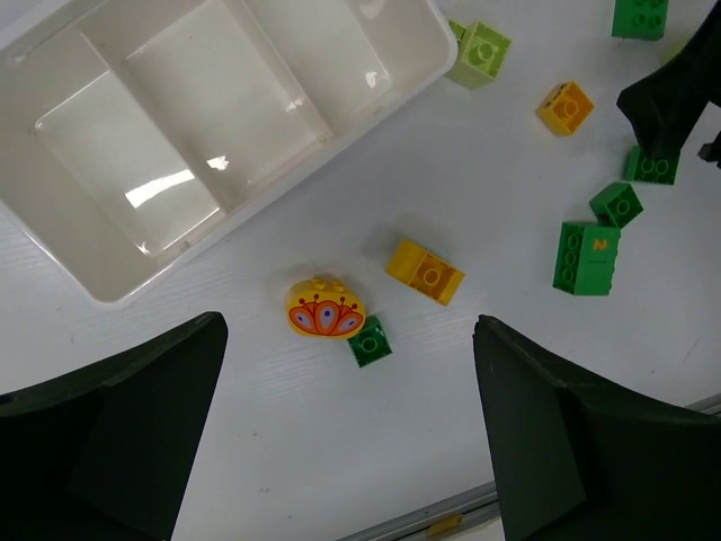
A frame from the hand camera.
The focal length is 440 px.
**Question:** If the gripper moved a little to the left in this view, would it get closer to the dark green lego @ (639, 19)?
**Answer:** no

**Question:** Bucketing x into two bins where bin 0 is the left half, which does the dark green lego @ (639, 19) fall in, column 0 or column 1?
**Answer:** column 1

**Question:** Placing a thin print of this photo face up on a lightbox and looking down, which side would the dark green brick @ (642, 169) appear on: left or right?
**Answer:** right

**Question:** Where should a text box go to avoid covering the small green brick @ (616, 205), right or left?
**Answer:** left

